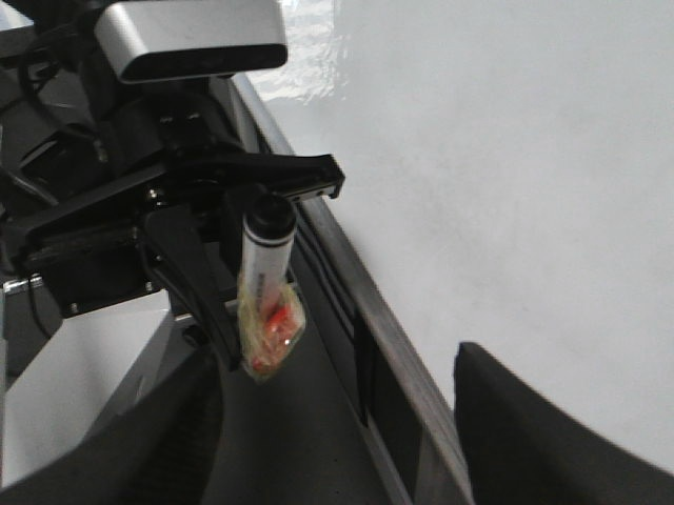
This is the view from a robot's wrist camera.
In the real scene, the spot at pixel <271, 267> and the spot at pixel <449, 300> are separated by 19 cm, point to point.
Looking at the spot at pixel <271, 267> and the spot at pixel <164, 401>, the camera sits closer to the spot at pixel <164, 401>.
The spot at pixel <537, 334> has a depth from the camera of 27 cm.
The z-distance from the camera to the spot at pixel <131, 122> is 23 cm.
